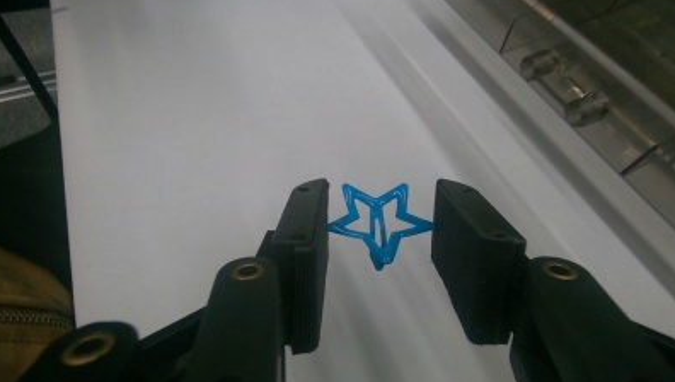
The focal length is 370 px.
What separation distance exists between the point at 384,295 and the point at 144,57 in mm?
179

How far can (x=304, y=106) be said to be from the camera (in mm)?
190

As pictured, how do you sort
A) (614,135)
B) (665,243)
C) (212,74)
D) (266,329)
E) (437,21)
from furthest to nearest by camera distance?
(437,21) → (212,74) → (665,243) → (614,135) → (266,329)

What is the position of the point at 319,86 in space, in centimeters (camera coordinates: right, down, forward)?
(-1.0, -5.6, 19.8)

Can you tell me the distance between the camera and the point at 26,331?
16.4 cm

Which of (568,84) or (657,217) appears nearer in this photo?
(568,84)

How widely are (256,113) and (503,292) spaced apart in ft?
0.48

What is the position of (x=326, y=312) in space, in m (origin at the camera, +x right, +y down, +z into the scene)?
(-0.004, 0.046, 0.139)

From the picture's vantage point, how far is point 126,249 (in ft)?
0.48

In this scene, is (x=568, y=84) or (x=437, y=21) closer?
(x=568, y=84)

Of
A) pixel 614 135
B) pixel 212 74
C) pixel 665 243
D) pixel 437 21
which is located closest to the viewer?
pixel 614 135

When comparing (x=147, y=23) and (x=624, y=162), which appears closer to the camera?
(x=624, y=162)

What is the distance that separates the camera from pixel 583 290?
0.197 feet

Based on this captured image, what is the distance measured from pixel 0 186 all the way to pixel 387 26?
26.6cm

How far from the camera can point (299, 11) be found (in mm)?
230

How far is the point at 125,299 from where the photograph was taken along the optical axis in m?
0.14

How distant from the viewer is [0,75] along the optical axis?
1.10m

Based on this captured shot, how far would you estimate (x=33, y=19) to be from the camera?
3.807 ft

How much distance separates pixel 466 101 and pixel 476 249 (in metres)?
0.14

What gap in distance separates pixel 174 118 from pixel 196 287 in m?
0.09

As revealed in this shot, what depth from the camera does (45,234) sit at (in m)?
0.22

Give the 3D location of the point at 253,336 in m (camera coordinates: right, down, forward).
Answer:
(-0.012, 0.020, 0.051)

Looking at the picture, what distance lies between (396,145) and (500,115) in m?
0.06
